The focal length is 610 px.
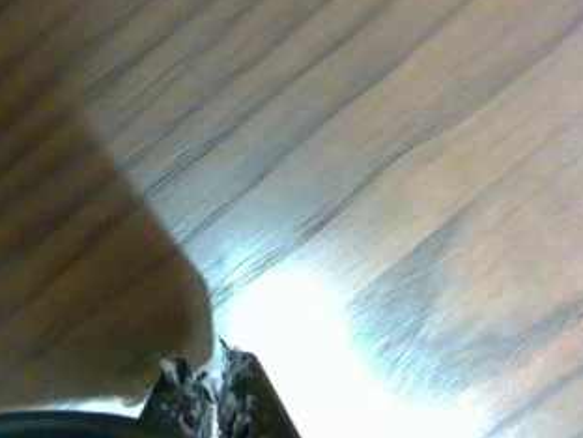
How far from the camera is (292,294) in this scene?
110 millimetres

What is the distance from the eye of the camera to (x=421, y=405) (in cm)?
13.3

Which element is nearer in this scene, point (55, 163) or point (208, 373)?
point (55, 163)

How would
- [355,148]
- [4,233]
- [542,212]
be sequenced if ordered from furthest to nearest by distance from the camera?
[542,212] > [355,148] > [4,233]

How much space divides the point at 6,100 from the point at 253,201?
0.137 feet

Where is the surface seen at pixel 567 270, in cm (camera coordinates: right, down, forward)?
(5.7, 1.1, 13.8)

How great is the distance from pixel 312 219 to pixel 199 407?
37mm

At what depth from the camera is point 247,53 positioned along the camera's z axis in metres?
0.092

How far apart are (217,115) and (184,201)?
1.5 centimetres

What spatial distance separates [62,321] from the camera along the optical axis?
0.305 ft

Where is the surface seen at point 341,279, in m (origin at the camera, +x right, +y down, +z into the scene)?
(0.009, 0.011, 0.113)

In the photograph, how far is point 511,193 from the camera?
0.406ft

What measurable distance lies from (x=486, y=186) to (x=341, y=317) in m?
0.037

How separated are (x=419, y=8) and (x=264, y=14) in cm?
2.7

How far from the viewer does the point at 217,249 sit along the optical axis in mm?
101

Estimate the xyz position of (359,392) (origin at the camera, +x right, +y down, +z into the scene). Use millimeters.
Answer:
(13, 34, 125)

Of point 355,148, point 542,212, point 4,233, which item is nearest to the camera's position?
point 4,233

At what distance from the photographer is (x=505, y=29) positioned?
0.363ft

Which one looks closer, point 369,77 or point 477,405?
point 369,77

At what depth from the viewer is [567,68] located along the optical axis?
11.9cm

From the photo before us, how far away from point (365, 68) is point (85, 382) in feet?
0.229

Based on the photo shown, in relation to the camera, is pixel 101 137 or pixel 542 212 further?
pixel 542 212

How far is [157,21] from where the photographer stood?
0.277 ft
